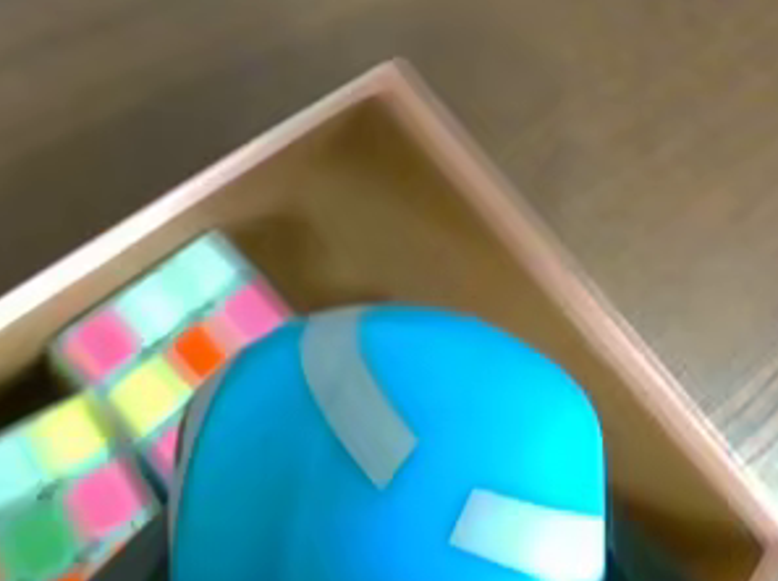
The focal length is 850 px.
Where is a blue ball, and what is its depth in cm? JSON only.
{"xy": [389, 498], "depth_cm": 7.4}
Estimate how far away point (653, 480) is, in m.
0.26
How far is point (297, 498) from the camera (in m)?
0.07
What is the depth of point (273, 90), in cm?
35.9
